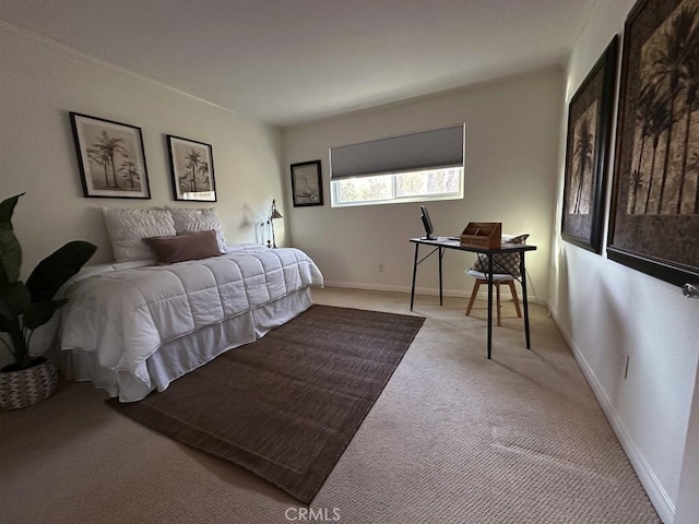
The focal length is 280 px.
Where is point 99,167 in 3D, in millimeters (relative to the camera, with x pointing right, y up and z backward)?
(-2115, 801, -2395)

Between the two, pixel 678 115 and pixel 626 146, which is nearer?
pixel 678 115

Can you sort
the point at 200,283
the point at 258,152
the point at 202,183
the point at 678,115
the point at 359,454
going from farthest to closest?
the point at 258,152
the point at 202,183
the point at 200,283
the point at 359,454
the point at 678,115

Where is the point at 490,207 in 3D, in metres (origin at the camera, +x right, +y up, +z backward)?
(1.60, 0.61, -3.20)

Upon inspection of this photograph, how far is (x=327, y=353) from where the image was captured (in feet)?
7.23

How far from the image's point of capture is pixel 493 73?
9.30 feet

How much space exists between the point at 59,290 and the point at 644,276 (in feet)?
10.6

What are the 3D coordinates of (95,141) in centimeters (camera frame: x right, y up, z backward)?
(-211, 100, -235)

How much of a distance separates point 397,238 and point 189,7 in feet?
9.39

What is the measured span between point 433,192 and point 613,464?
9.54 ft

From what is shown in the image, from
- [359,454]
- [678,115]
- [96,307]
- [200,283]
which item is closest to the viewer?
[678,115]

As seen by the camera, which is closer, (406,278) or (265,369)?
(265,369)

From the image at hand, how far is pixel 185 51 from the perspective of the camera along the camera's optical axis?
2.26m

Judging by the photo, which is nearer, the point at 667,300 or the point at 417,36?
the point at 667,300

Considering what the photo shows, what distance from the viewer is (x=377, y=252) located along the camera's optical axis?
12.8 feet

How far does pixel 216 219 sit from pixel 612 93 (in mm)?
3330

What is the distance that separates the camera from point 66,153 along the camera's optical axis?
7.25 ft

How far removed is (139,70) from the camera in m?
2.52

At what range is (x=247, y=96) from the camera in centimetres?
314

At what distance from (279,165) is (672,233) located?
423cm

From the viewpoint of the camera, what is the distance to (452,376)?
183cm

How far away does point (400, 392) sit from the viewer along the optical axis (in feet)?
5.57

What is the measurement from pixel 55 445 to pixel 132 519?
747 millimetres
